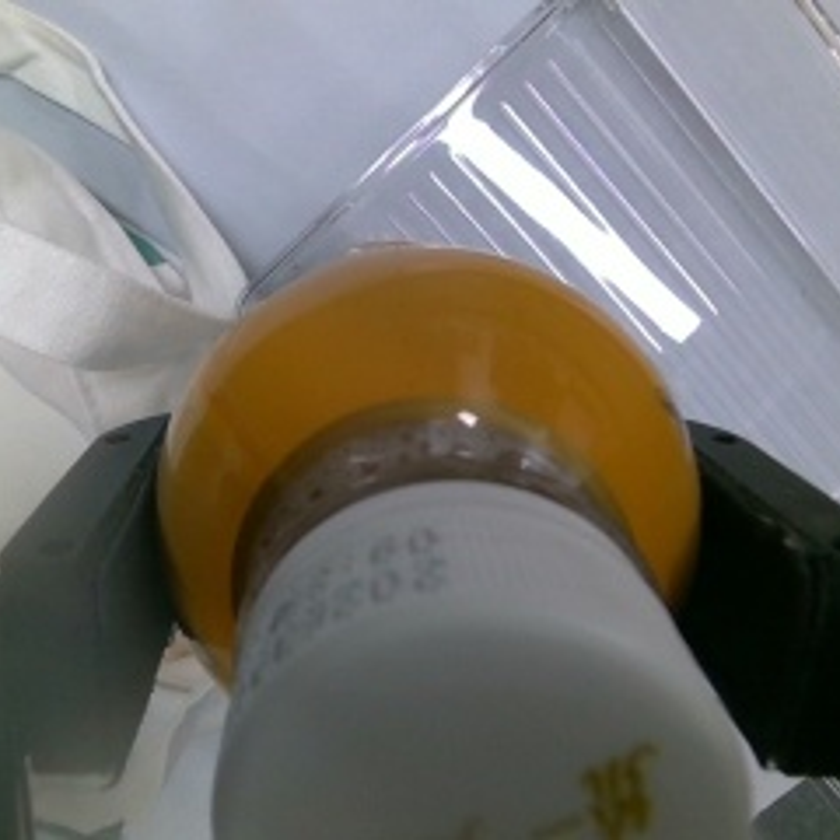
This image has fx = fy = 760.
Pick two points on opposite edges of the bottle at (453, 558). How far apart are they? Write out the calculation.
Real size ≈ 5.7 cm
Opposite edges: (178, 604), (693, 520)
Size in the image = √((693 - 178)² + (604 - 520)²) = 522 px
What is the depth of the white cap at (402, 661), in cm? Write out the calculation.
Real size ≈ 3.2 cm
Opposite edges: (243, 661), (691, 661)
Size in the image = 691 - 243 = 448 px
Distance = focal length · real size / size in the image = 760 · 3.2 / 448 = 5.4 cm
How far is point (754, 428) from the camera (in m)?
0.288
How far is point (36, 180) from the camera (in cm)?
20.7
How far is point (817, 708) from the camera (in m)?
0.073
